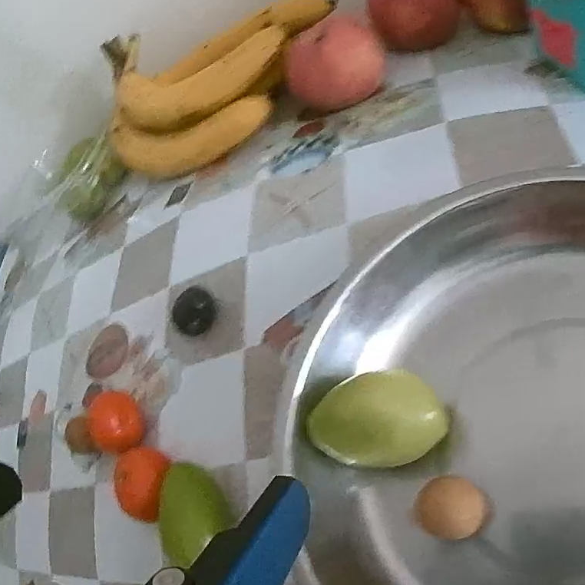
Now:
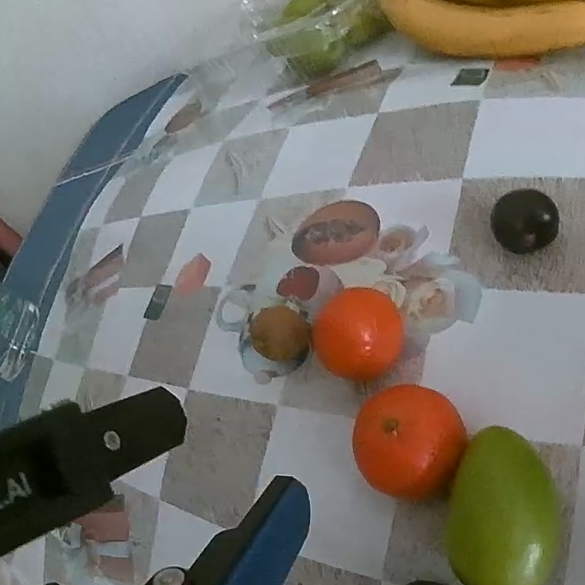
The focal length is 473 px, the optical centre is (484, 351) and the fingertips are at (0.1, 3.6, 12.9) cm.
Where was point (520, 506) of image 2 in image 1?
[191, 513]
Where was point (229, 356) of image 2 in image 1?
[66, 460]
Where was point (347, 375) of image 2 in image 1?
[116, 451]
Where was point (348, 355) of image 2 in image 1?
[109, 438]
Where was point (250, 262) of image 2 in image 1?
[67, 388]
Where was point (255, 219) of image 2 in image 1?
[64, 354]
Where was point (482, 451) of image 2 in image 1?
[168, 480]
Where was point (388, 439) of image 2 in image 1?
[125, 486]
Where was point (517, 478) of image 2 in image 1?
[191, 494]
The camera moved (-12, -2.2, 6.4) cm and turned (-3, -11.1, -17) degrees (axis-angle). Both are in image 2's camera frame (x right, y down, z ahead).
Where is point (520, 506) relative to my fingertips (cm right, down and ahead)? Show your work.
In image 1: (191, 513)
Lens distortion: too large to triangulate
Depth ≈ 13.2 cm
Right of the camera ≈ 1.1 cm
Down from the camera ≈ 4.5 cm
Offset = (right, down, depth) - fingertips = (1.1, 4.5, 13.2) - (0.1, 3.6, 12.9) = (1.0, 0.9, 0.3) cm
Is that point where the fingertips would close? yes
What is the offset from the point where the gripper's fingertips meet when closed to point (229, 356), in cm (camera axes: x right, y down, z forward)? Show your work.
In image 1: (66, 460)
Lens distortion: too large to triangulate
Depth ≈ 21.7 cm
Right of the camera ≈ -13.1 cm
Down from the camera ≈ 0.2 cm
Offset = (right, down, depth) - fingertips = (-13.1, 0.2, 21.7) - (0.1, 3.6, 12.9) = (-13.2, -3.4, 8.8) cm
Is that point where the fingertips would close? no
